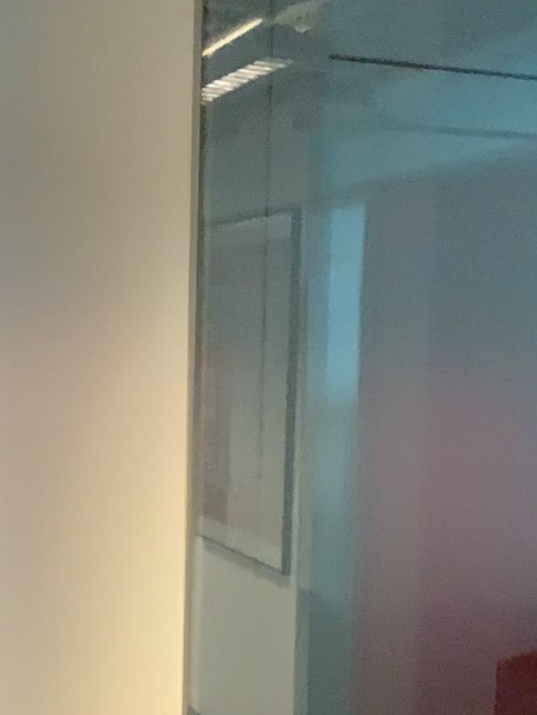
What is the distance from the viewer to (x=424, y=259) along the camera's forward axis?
0.97 m

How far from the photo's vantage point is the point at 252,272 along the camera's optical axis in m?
0.91

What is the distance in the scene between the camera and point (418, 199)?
96cm

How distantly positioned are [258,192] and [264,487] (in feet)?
0.67

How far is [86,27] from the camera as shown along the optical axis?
3.95 ft

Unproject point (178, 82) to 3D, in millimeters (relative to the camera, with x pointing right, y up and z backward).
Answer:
(-63, 193, -931)

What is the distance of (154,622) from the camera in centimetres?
97

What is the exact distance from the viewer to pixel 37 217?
139cm

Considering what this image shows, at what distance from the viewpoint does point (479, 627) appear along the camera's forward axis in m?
2.26

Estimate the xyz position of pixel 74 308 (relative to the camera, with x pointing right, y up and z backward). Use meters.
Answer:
(-0.18, 0.05, -1.23)

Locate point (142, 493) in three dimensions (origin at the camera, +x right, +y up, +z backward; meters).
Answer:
(-0.10, -0.11, -1.00)

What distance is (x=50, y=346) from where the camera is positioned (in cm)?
132

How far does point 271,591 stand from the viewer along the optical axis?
92cm
